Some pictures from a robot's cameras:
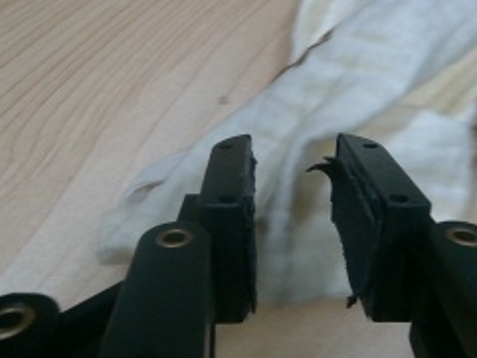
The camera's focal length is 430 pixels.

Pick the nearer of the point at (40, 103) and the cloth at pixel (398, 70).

The cloth at pixel (398, 70).

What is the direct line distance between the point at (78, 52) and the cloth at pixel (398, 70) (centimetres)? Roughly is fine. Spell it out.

Twelve centimetres.

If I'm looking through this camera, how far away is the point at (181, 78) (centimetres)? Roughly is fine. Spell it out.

Seventeen centimetres.

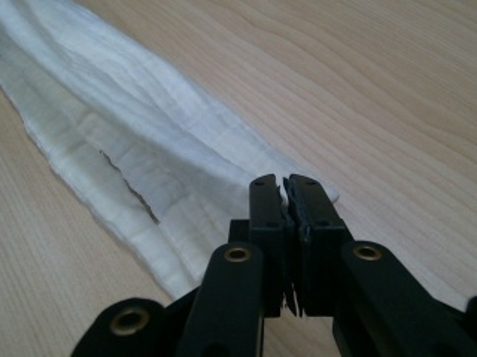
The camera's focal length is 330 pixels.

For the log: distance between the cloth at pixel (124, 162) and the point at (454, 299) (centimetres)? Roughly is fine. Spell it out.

Seventeen centimetres.

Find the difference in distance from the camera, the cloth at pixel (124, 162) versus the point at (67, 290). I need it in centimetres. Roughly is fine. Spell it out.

Three centimetres.

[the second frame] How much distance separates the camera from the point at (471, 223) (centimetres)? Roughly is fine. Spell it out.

Fourteen centimetres.

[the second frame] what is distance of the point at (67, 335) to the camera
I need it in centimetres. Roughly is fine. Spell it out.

Thirteen centimetres.

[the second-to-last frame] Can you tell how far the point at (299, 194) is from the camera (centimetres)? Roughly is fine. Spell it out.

Twelve centimetres.

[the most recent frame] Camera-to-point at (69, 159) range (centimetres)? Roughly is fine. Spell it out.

Eighteen centimetres.

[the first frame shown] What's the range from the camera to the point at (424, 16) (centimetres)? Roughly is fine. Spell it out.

Sixteen centimetres.

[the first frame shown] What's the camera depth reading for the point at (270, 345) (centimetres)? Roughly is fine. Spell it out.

Thirteen centimetres.

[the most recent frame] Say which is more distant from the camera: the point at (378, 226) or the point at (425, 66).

The point at (425, 66).

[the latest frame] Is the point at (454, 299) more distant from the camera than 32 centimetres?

No.

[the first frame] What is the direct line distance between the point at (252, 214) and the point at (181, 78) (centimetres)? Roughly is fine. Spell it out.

Ten centimetres.

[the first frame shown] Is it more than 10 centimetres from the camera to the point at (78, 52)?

Yes.

